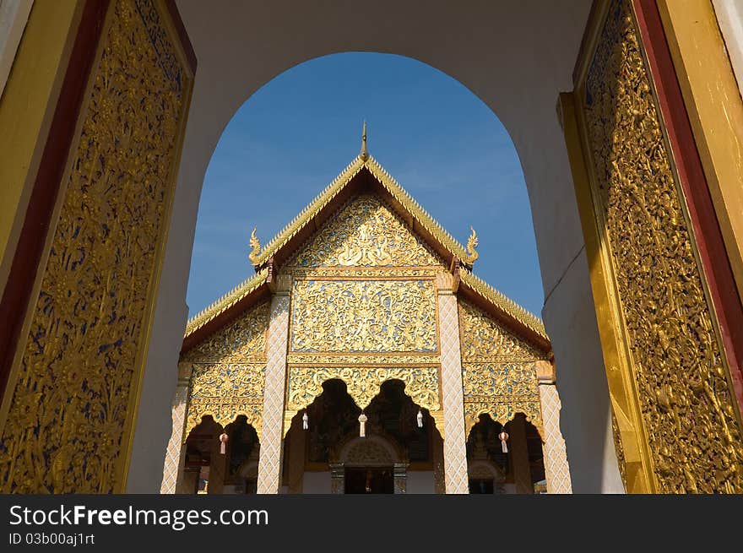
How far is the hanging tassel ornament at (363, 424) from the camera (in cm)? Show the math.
Endpoints: (362, 413), (362, 437)
True size ≈ 27.6 cm
Apparent size = 437 - 413 = 24 px
Focal length ≈ 560 px
Depth = focal length × true size / apparent size = 560 × 27.6 / 24 = 644.0 cm
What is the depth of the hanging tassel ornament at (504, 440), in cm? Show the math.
Endpoints: (503, 430), (503, 453)
True size ≈ 25.7 cm
Apparent size = 453 - 430 = 23 px
Depth = focal length × true size / apparent size = 560 × 25.7 / 23 = 625.7 cm
